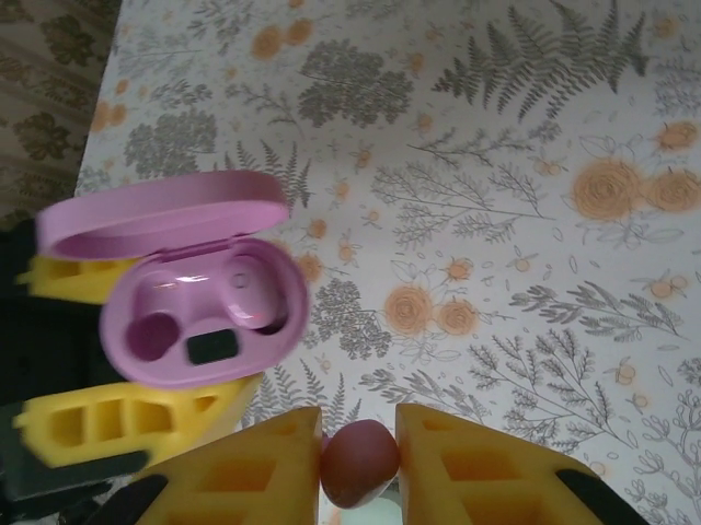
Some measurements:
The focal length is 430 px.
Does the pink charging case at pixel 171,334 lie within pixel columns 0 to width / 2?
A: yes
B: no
A
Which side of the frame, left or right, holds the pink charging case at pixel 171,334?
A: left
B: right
A
